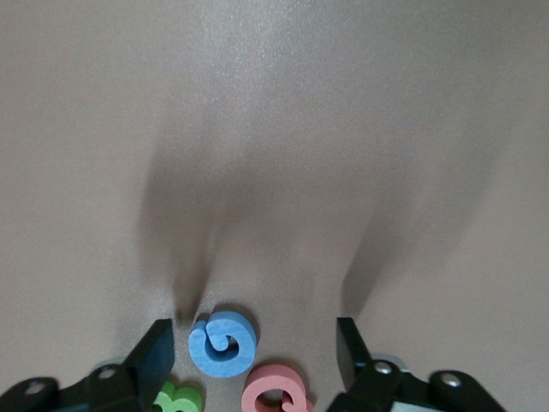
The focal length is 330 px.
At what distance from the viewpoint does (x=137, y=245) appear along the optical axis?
0.15 meters

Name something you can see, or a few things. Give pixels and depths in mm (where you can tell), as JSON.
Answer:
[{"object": "red letter", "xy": [276, 396], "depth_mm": 170}, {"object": "green letter", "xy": [177, 401]}, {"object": "blue letter", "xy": [223, 343], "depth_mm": 158}]

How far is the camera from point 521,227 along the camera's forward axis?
0.15 metres

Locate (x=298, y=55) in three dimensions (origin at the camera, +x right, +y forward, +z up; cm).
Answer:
(0.9, 13.8, 6.3)

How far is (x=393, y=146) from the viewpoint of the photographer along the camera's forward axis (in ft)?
0.48

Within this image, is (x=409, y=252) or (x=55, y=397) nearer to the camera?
(x=55, y=397)

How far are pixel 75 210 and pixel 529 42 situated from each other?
0.21 meters

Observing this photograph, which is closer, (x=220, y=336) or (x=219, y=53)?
(x=219, y=53)

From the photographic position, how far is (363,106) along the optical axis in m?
0.14

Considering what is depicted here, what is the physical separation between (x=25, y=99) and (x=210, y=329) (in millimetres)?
130

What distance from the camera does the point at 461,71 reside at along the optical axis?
0.459 feet

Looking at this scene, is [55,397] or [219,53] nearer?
[55,397]

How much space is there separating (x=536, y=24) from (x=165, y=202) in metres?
0.17

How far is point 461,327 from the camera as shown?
0.16 meters

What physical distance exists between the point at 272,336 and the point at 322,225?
6.1cm

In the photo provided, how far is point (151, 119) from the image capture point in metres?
0.14

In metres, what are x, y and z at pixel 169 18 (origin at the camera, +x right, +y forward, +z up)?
(-0.044, 0.135, 0.077)

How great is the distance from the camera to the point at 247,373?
16.9 centimetres
